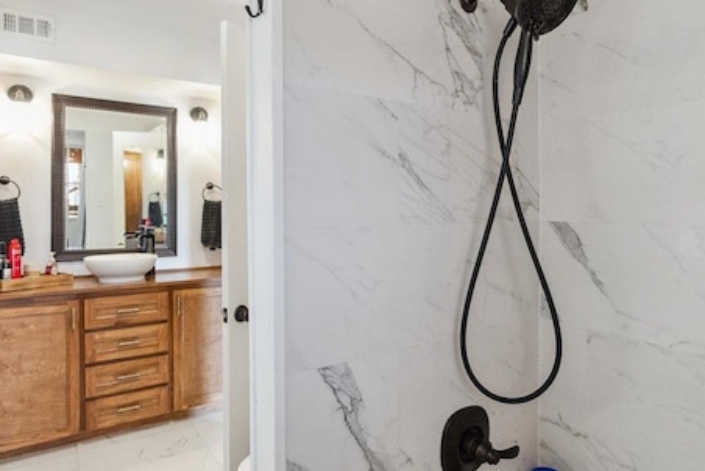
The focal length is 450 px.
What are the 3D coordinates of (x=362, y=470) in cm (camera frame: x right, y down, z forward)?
(3, 58, 115)

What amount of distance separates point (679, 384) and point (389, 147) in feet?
3.30

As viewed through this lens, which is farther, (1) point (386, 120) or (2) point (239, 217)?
(2) point (239, 217)

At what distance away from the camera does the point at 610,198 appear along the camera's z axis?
1325mm

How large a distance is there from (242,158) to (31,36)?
1.76 m

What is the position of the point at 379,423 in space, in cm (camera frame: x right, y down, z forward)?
(7, 48, 117)

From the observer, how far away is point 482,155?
53.0 inches

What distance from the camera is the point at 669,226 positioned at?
1.20 meters

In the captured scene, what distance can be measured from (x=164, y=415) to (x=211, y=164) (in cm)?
182

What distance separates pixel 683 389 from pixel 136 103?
3525 mm

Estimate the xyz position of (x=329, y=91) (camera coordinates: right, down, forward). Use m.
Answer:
(-0.05, -0.35, 1.06)

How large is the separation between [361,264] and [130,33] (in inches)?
101

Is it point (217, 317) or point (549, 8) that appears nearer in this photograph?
point (549, 8)

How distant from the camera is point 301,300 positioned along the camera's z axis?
104cm

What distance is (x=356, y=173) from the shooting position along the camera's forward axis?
111 cm

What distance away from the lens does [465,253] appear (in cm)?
132

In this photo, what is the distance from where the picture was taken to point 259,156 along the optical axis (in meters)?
1.02

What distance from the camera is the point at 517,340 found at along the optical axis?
57.6 inches

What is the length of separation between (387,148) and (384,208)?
155 mm

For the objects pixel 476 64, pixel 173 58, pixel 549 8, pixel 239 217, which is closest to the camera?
pixel 549 8

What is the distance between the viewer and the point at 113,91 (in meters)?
3.20

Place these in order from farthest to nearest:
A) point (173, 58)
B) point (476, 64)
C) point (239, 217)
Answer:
point (173, 58)
point (239, 217)
point (476, 64)

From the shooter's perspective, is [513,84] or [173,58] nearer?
[513,84]
